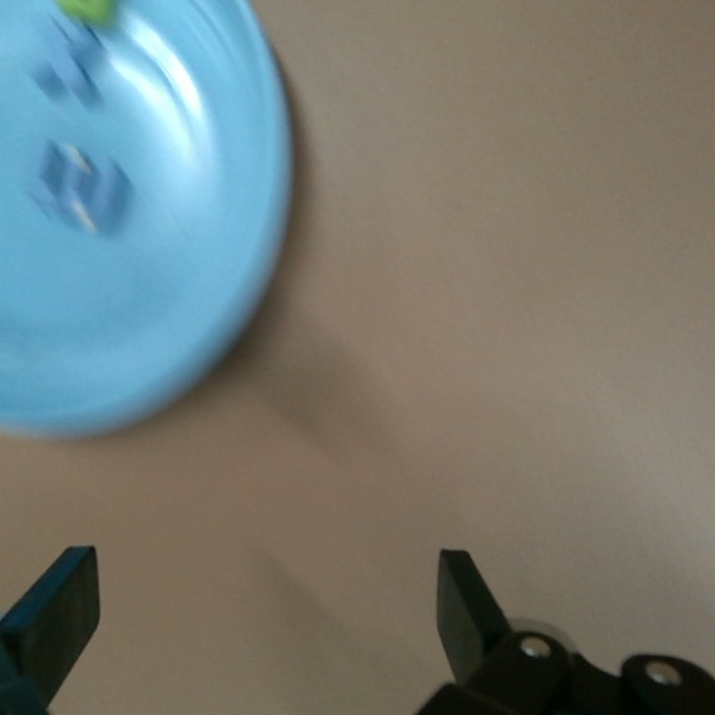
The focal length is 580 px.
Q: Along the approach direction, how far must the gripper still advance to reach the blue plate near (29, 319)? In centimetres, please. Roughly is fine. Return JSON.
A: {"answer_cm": 8}
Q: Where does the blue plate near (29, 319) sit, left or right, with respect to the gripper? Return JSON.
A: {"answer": "left"}
